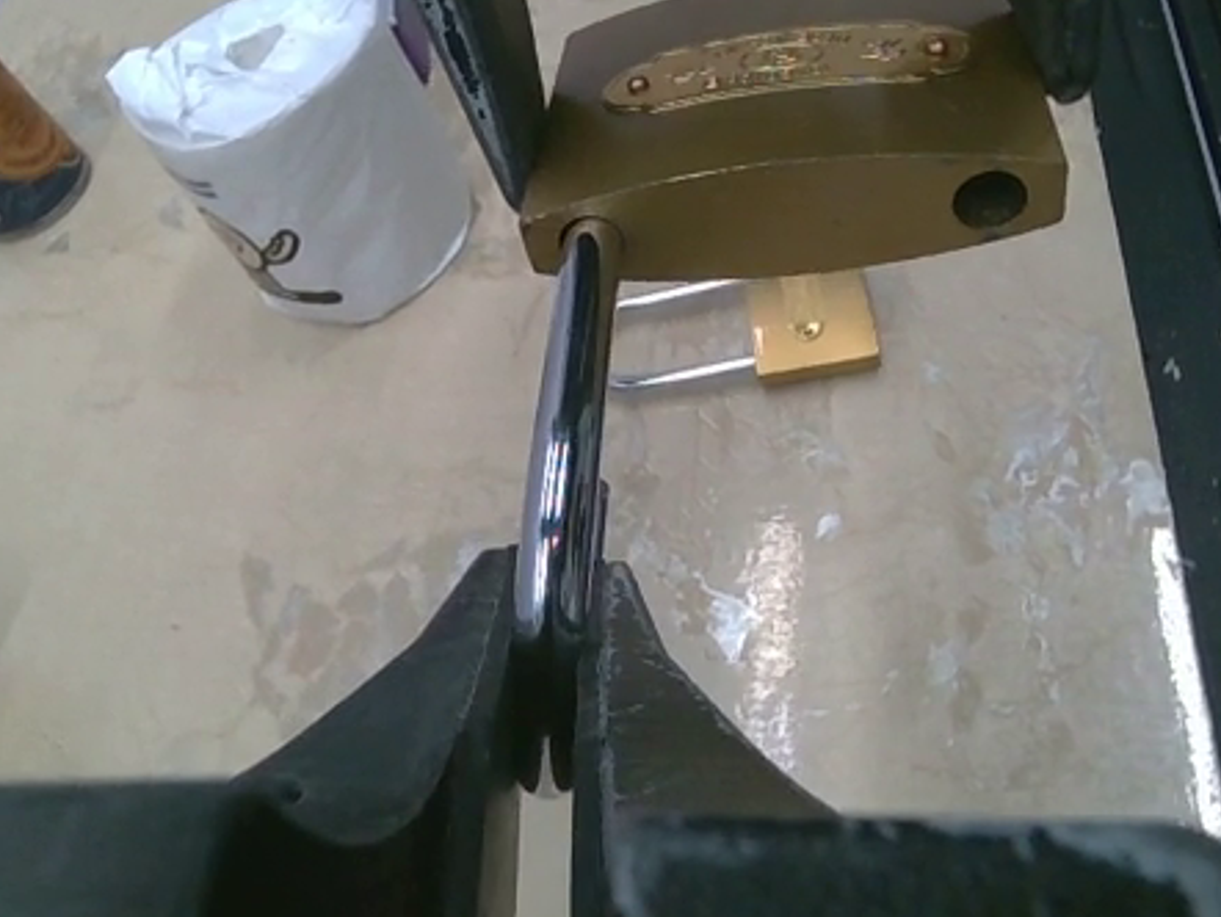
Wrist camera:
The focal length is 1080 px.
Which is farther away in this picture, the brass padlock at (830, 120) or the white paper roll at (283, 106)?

Seen from the camera, of the brass padlock at (830, 120) and the white paper roll at (283, 106) the further one is the white paper roll.

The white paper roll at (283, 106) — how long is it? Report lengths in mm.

Lengthwise, the white paper roll at (283, 106) comes in at around 143 mm.

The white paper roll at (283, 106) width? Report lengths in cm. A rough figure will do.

From the image, the width of the white paper roll at (283, 106) is estimated at 10 cm.

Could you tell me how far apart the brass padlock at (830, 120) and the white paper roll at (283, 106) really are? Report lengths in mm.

The estimated distance from the white paper roll at (283, 106) to the brass padlock at (830, 120) is 315 mm.

